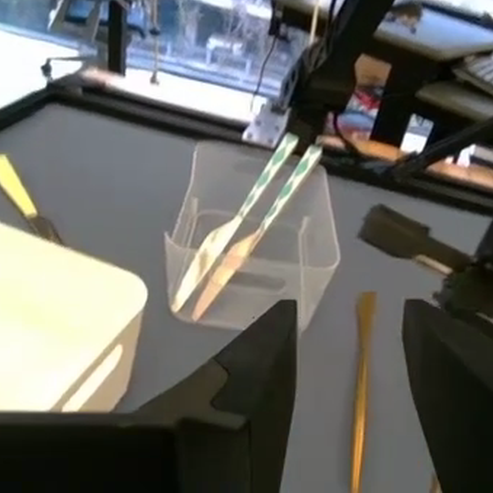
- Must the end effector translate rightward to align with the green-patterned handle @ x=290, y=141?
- no
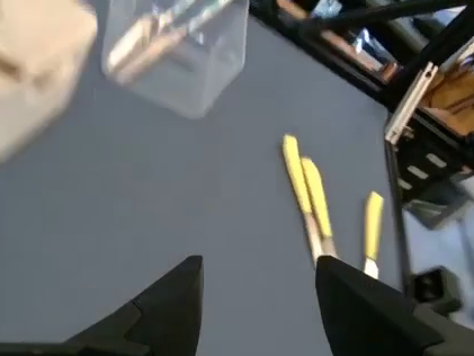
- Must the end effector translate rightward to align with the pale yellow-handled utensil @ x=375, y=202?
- yes
